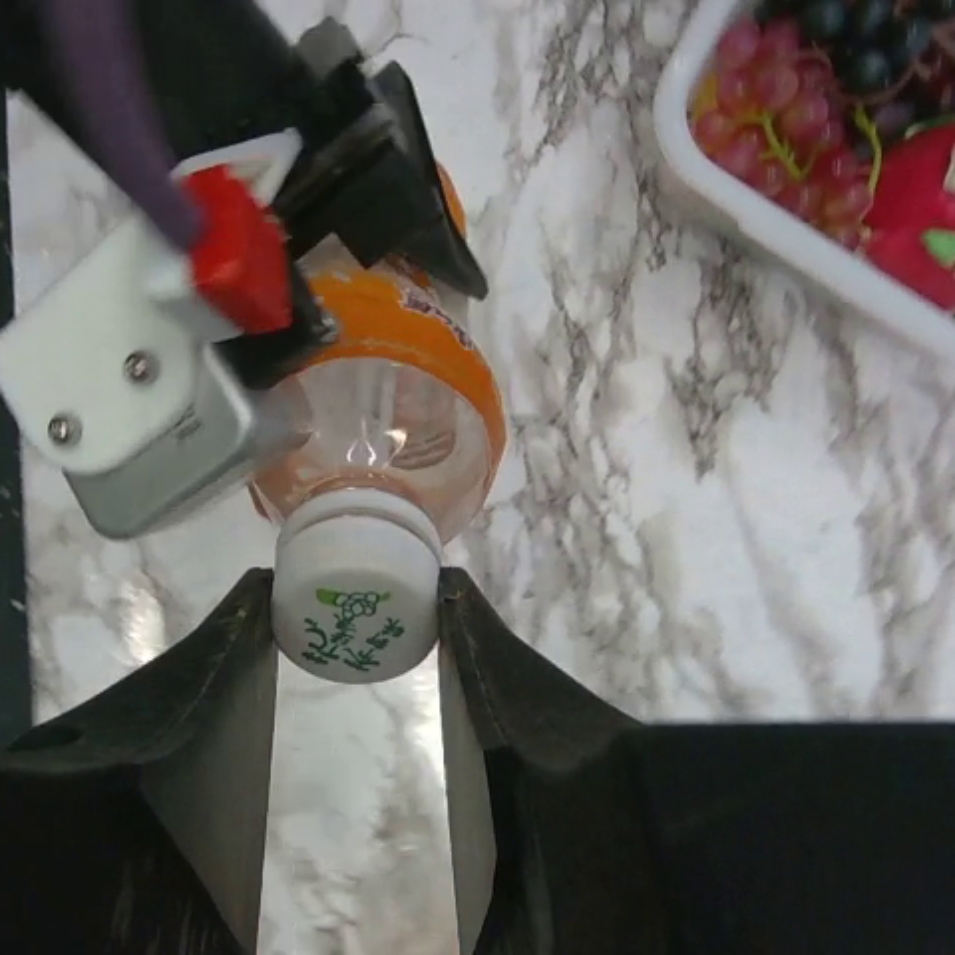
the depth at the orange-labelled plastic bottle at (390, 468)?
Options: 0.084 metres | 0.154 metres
0.154 metres
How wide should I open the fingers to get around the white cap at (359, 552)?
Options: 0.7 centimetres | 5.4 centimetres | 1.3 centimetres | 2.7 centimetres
2.7 centimetres
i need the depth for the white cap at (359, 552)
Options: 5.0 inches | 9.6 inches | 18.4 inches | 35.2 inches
5.0 inches
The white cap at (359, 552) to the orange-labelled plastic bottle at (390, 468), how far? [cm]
3.1 centimetres.
